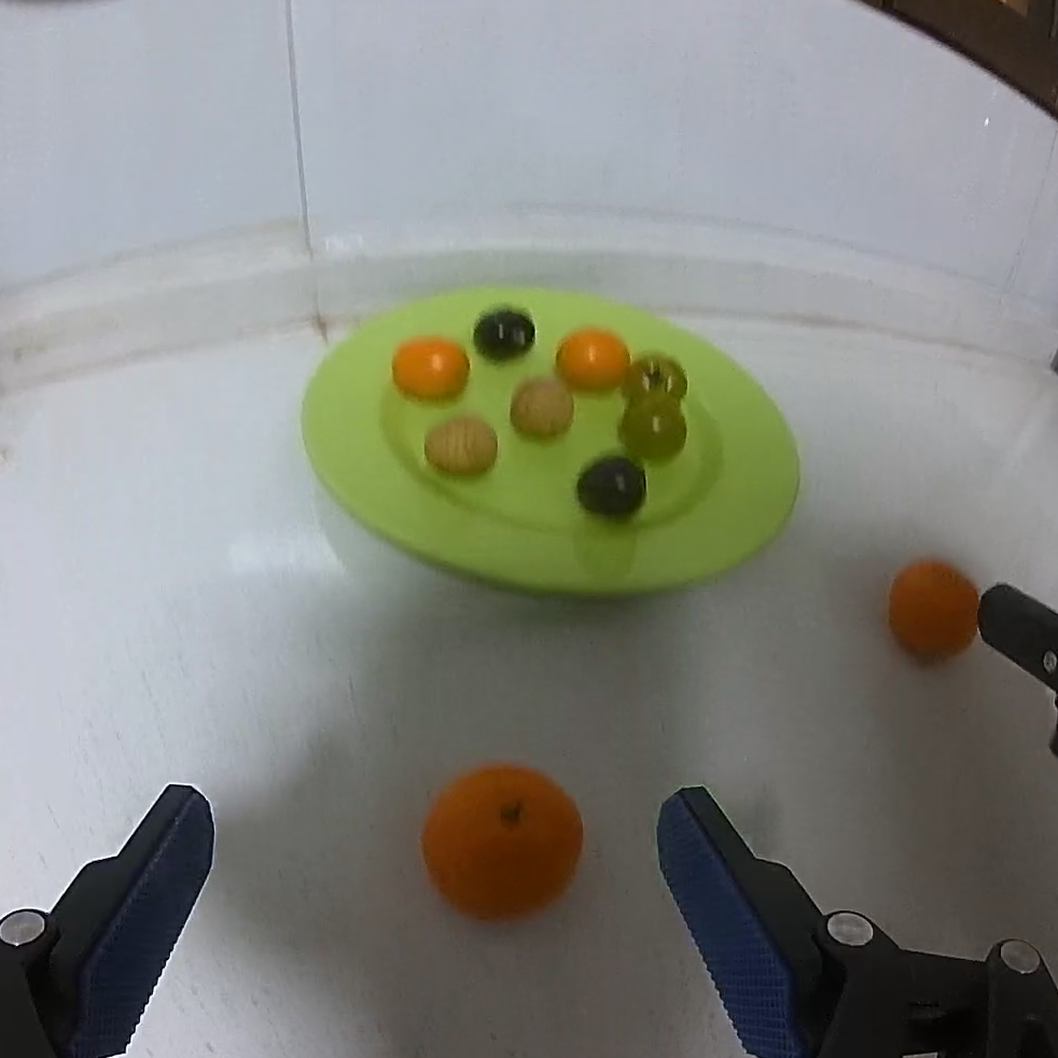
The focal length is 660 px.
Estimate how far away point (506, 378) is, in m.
0.30
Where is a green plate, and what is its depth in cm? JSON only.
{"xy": [756, 524], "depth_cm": 23.1}
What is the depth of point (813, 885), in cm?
16.5
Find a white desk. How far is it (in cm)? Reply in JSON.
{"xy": [250, 1019], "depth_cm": 14.6}
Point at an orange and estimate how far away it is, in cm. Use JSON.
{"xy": [503, 841], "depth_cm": 14.6}
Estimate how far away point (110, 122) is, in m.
0.23
